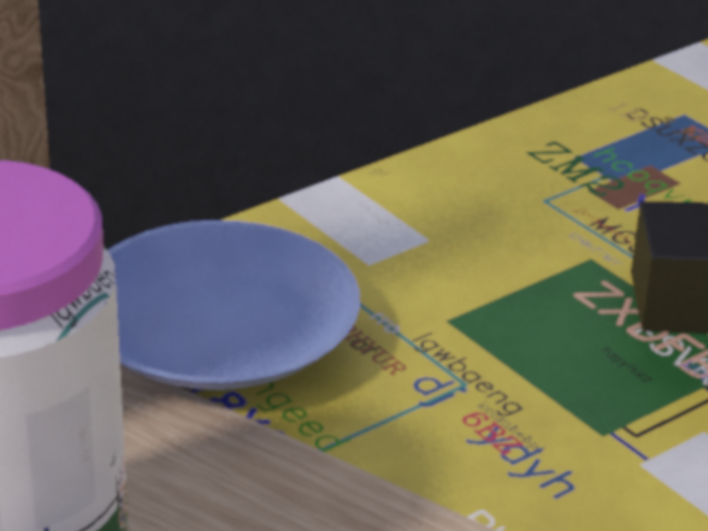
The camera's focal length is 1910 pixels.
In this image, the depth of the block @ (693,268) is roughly seventy-two centimetres.
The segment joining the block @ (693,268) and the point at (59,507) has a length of twenty-eight centimetres.
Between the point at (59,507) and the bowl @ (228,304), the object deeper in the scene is the bowl @ (228,304).
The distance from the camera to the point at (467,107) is two hundred sixty centimetres.
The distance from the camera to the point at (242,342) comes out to seventy-two centimetres.
